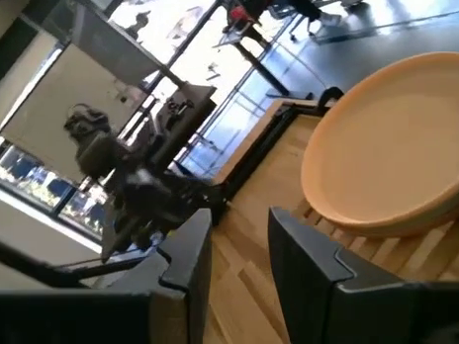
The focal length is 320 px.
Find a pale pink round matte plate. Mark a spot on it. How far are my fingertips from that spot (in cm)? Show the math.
Where the fingertips would meet: pixel (240, 221), depth ≈ 10.9 cm
Pale pink round matte plate: pixel (404, 142), depth ≈ 30.0 cm
Forward = object depth - fingertip depth = 30.0 - 10.9 = 19.1 cm
Right of the fingertips ≈ 17.3 cm
Down from the fingertips ≈ -4.1 cm
Distance = √(forward² + right² + down²) = √(19.1² + 17.3² + (-4.1)²) = 26.1 cm
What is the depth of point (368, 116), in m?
0.35
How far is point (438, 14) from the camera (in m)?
2.08
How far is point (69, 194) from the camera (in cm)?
358.4
